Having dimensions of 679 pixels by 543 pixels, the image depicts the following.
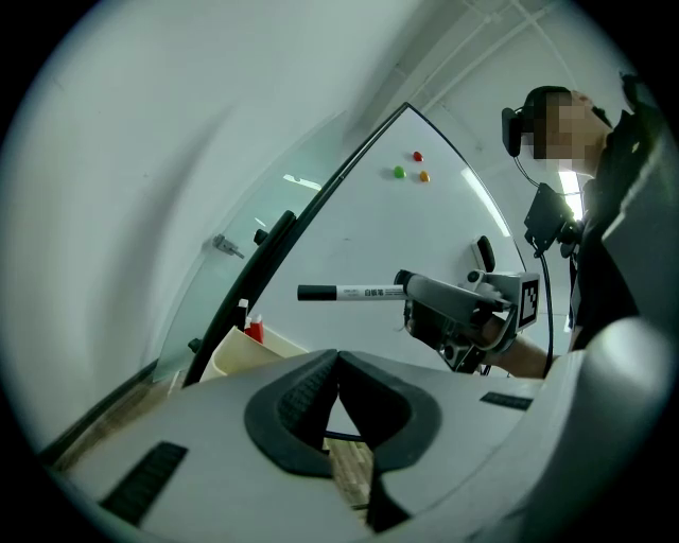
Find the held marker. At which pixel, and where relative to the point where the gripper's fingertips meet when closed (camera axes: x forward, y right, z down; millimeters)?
[349, 292], offset (33, 2, -35)

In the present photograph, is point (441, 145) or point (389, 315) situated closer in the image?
point (389, 315)

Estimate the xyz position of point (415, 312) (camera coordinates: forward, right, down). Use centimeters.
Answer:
(17.4, 8.9, 4.8)

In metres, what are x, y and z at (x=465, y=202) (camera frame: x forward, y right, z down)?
(0.373, 0.367, -0.202)

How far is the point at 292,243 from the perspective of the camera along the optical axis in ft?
0.778

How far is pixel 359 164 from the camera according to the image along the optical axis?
0.279 meters

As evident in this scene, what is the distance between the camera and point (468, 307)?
12.5cm

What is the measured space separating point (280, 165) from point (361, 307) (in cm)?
105.5

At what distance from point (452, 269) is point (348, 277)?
0.266 m

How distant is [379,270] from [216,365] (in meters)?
0.263

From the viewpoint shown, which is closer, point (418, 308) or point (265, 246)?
point (418, 308)

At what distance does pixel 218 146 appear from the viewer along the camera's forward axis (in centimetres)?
37.4

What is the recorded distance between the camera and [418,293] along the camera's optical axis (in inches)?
5.36

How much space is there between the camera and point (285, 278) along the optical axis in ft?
0.767

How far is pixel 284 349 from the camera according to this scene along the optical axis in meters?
0.222

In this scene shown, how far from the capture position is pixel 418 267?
0.996 feet

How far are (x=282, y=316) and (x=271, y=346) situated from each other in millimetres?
49

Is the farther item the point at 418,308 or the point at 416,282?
the point at 418,308
